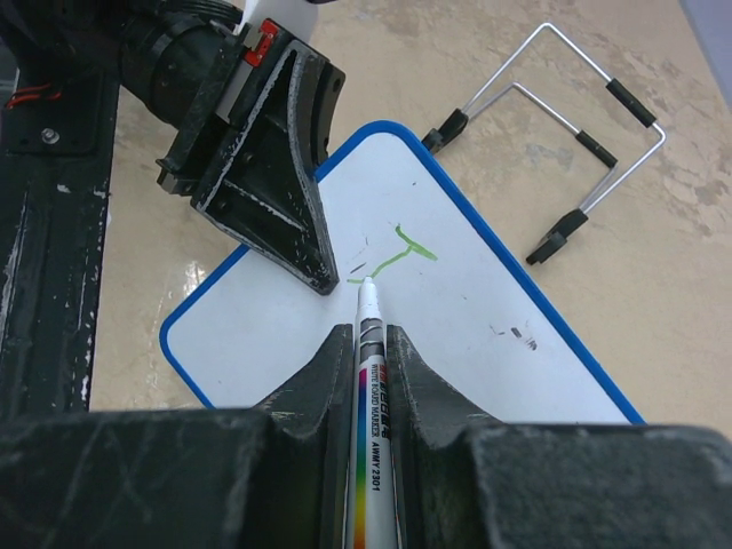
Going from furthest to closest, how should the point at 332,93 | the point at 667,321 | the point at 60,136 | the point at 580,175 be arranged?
the point at 580,175, the point at 667,321, the point at 60,136, the point at 332,93

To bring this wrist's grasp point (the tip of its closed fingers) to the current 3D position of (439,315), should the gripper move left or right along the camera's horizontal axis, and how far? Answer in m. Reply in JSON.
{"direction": "right", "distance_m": 0.035}

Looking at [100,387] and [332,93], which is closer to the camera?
[332,93]

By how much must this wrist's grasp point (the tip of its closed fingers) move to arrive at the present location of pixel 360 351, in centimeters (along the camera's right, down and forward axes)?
(-0.3, 0.3, -1.3)

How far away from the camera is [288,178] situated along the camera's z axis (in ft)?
0.747

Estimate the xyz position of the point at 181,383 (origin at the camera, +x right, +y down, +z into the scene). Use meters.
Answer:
(-0.152, 0.080, 0.351)

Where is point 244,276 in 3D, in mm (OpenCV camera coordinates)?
(-75, -3, 258)

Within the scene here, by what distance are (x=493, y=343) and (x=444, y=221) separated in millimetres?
67

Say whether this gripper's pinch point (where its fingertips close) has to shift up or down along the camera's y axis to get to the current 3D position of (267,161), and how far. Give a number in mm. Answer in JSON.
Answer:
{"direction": "up", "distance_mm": 79}

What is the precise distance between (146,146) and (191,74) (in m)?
0.236

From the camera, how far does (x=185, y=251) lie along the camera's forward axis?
0.389 m

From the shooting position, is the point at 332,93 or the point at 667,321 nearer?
the point at 332,93

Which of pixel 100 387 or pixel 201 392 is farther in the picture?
pixel 100 387

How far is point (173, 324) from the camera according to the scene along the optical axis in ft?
0.904

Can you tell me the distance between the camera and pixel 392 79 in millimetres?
489

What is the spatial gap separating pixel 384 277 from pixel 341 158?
0.217 ft

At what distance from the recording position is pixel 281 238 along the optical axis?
24.0 centimetres

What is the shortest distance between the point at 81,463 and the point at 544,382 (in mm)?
226

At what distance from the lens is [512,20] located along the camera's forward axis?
1.804 feet

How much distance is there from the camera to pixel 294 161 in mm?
223

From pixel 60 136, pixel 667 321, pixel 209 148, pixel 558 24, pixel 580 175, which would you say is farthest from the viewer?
pixel 558 24

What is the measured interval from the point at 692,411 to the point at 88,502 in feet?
1.631

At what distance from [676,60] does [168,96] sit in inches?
24.77

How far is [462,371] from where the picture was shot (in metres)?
0.233

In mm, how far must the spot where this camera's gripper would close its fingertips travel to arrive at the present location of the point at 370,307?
16

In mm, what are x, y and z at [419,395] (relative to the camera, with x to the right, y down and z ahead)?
(9, 23, 90)

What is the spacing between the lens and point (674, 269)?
0.457 metres
